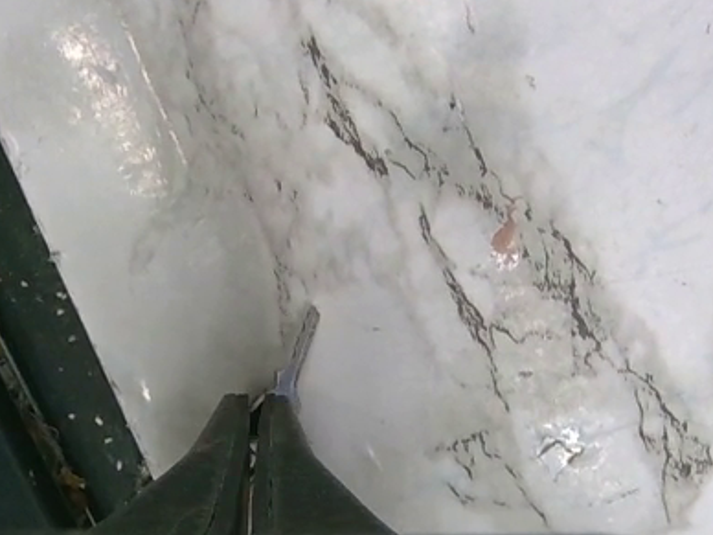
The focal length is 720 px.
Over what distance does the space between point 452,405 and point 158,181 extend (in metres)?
0.079

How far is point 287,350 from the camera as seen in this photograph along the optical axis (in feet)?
0.507

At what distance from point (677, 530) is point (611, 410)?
34 millimetres

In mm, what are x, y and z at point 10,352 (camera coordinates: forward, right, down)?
(156, -78, 19)

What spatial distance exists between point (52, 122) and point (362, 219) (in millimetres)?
67

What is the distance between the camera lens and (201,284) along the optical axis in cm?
15.1

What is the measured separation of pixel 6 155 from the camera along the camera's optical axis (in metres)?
0.145

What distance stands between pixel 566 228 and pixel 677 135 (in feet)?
0.091

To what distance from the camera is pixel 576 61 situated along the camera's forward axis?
14.8cm

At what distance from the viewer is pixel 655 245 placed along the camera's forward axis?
0.507ft

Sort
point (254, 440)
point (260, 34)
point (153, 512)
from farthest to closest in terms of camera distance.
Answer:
point (260, 34) > point (254, 440) > point (153, 512)

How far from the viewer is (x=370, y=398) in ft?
0.516

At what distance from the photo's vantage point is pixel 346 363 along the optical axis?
15.6 cm

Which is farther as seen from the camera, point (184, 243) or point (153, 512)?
point (184, 243)

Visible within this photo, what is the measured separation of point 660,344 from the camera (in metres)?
0.158

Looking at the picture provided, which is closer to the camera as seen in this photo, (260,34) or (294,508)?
(294,508)

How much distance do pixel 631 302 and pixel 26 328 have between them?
0.131 metres

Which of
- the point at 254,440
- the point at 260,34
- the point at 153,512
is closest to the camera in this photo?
the point at 153,512

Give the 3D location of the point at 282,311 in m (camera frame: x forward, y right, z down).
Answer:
(0.153, -0.016, 0.009)

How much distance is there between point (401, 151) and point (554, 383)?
2.34 inches

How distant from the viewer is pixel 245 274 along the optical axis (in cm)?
15.1

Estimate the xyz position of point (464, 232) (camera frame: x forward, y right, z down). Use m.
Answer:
(0.152, 0.022, -0.007)

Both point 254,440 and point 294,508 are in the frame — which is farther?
point 254,440
